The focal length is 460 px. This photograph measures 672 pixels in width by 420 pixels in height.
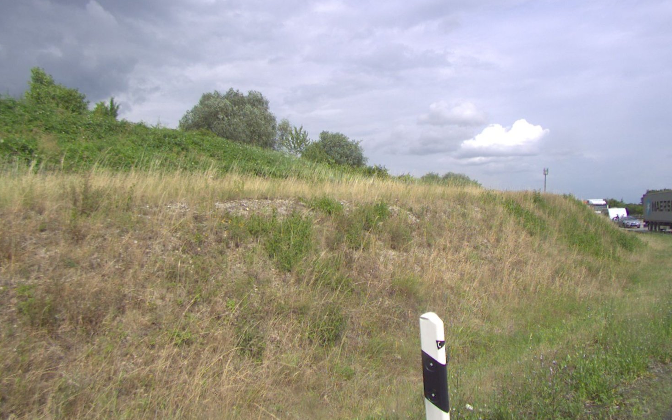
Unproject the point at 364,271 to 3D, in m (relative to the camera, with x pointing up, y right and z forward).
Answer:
(-1.04, 0.50, 7.92)

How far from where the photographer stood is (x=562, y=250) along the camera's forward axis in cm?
1462

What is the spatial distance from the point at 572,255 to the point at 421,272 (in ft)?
25.5

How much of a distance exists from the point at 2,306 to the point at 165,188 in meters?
4.16

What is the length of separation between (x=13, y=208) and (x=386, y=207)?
6950 millimetres

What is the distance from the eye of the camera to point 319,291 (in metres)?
6.78

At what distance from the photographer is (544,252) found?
42.1 ft

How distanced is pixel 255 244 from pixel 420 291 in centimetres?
293

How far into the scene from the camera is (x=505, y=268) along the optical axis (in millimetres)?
10719

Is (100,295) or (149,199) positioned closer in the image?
(100,295)

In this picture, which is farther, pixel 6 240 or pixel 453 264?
pixel 453 264

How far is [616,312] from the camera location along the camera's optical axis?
8.09 metres

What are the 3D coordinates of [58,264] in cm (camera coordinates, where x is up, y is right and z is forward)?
(-62, -331, 534)

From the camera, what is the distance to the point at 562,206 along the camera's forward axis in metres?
22.6

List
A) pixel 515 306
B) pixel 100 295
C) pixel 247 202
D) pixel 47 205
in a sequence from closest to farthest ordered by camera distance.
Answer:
pixel 100 295
pixel 47 205
pixel 247 202
pixel 515 306

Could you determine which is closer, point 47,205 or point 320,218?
point 47,205

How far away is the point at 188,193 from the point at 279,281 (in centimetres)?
253

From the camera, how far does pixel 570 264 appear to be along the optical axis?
44.3ft

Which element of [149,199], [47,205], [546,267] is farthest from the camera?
[546,267]

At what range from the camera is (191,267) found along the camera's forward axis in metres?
6.09

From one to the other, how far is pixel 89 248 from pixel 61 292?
83 centimetres

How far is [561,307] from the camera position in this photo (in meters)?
9.41

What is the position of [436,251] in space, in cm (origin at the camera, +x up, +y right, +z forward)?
(-86, 219, 987)
